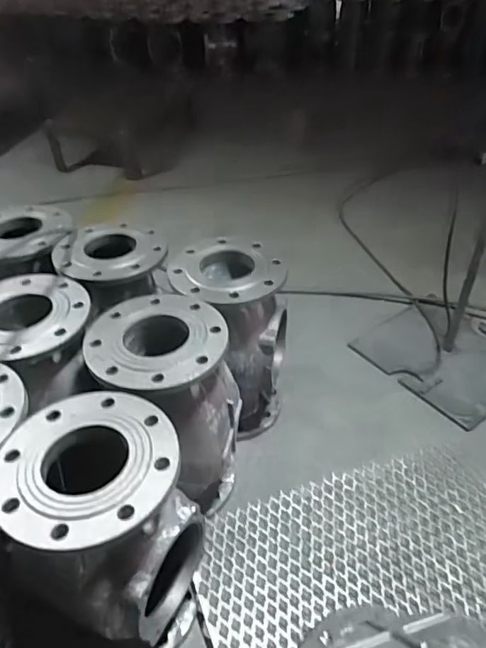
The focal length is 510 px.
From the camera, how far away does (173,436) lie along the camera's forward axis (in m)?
0.627

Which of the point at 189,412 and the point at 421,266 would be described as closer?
the point at 189,412

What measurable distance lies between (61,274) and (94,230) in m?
0.158

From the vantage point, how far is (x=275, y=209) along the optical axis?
1997 mm

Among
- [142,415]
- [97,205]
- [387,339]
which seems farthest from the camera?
[97,205]

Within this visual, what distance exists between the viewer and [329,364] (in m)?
1.232

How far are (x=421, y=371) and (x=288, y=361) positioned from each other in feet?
1.052

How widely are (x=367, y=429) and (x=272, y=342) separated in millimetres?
321

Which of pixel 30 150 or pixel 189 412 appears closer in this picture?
pixel 189 412

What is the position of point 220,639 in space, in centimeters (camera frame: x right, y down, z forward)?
(-3.4, 47.7, 76.7)

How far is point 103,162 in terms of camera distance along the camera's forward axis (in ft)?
7.265

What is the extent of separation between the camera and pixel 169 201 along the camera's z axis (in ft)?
7.044

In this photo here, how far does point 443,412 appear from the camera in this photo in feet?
3.728

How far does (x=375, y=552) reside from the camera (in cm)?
88.0

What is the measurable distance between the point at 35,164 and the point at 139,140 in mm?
476

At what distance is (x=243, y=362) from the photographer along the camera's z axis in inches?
36.71

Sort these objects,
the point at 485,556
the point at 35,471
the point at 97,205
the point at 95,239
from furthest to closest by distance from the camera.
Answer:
the point at 97,205, the point at 95,239, the point at 485,556, the point at 35,471

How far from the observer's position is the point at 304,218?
187.5 cm

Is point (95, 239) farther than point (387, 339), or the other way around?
point (387, 339)

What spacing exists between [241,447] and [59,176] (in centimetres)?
167.9

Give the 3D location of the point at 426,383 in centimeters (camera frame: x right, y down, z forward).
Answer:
(43.4, 14.1, 120.0)

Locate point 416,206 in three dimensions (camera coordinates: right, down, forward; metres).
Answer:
(0.575, -0.388, 1.681)

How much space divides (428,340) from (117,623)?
99.9 cm
